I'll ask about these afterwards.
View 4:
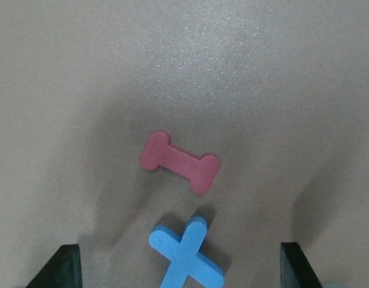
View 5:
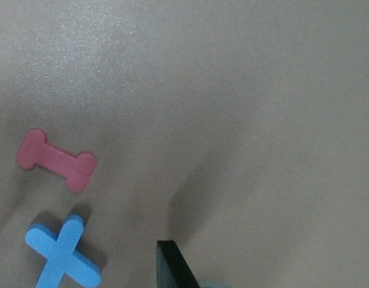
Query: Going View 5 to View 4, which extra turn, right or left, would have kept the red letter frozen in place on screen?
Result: right
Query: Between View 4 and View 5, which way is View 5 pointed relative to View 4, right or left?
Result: right
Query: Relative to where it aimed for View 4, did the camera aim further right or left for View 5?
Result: right
